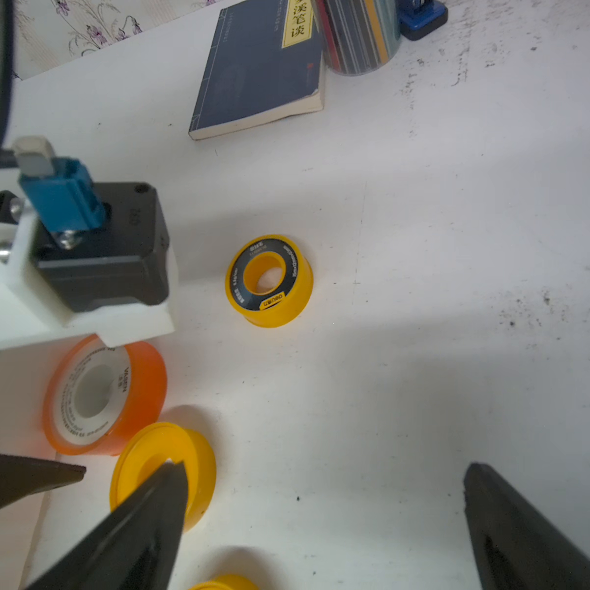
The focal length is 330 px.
1. In which direction and by how much should the end effector translate sideways to align with the blue book at [258, 72]? In cm, please. Roughly is fine.
From here, 6 cm to the left.
2. Is the gripper pointing at the dark-labelled yellow roll at [269, 280] tightly enough, meaning within 2 cm? True or false?
False.
3. Relative to the claw's center line in the wrist camera, how far up or down is the blue book at [258, 72]? In cm, please. Roughly is fine.
That's 12 cm up, gripper frame.
4. Report the depth value at the blue book at [258, 72]. In cm, please. Roughly is fine.
Estimated at 31 cm.
